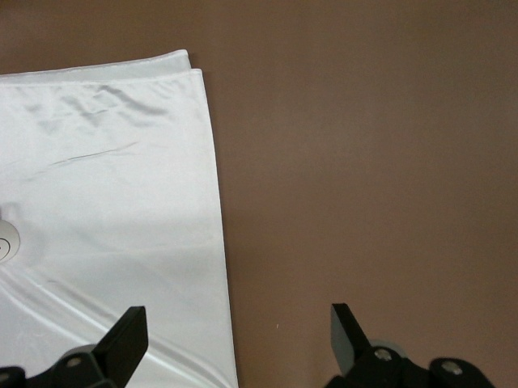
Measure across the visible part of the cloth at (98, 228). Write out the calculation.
Actual span ≈ 40.5 cm
Endpoints: (20, 236), (220, 217)
Apparent span = sqrt((220 - 20)^2 + (236 - 217)^2) = 201 px
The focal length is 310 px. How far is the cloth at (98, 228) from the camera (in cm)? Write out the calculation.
Depth = focal length * actual span / apparent span = 310 * 40.5 / 201 = 62.5 cm
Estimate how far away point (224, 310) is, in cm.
64.1
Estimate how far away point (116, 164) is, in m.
0.615
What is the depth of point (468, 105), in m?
0.612
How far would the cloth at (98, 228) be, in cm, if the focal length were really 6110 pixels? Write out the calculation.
Depth = focal length * actual span / apparent span = 6110 * 40.5 / 201 = 1231.1 cm
